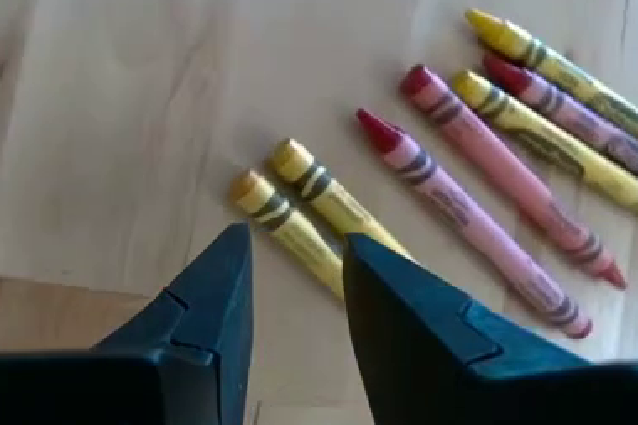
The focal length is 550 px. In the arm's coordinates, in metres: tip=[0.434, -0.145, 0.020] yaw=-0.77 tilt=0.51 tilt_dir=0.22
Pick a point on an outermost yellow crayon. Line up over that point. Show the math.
Outermost yellow crayon: at (256, 197)
Spot straight below the gripper: (275, 241)
Offset right in the image ≈ -0.005 m
Offset up in the image ≈ 0.011 m
Image right, in the arm's axes = (cos(yaw), sin(yaw)) = (cos(-0.77), sin(-0.77)) = (0.718, -0.696)
Image up, in the arm's axes = (-sin(yaw), cos(yaw)) = (0.696, 0.718)
Move = offset right * image right + offset up * image up = -0.005 * (0.718, -0.696) + 0.011 * (0.696, 0.718) = (0.004, 0.011) m
Target = tip + move = (0.434, -0.145) + (0.004, 0.011) = (0.438, -0.134) m
Distance to move = sqrt(0.004^2 + 0.011^2) = 0.012 m
Lined up before the move (within 0.02 m)? 0.012 < 0.02, so yes
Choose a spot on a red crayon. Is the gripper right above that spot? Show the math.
Red crayon: at (405, 157)
Spot straight below the gripper: (275, 241)
Offset right in the image ≈ 0.033 m
Offset up in the image ≈ 0.021 m
Image right, in the arm's axes = (cos(yaw), sin(yaw)) = (cos(-0.77), sin(-0.77)) = (0.718, -0.696)
Image up, in the arm's axes = (-sin(yaw), cos(yaw)) = (0.696, 0.718)
Move = offset right * image right + offset up * image up = 0.033 * (0.718, -0.696) + 0.021 * (0.696, 0.718) = (0.038, -0.008) m
Target = tip + move = (0.434, -0.145) + (0.038, -0.008) = (0.472, -0.153) m
Distance to move = sqrt(0.038^2 + (-0.008)^2) = 0.039 m
Lined up (within 0.02 m)? 0.039 >= 0.02, so no
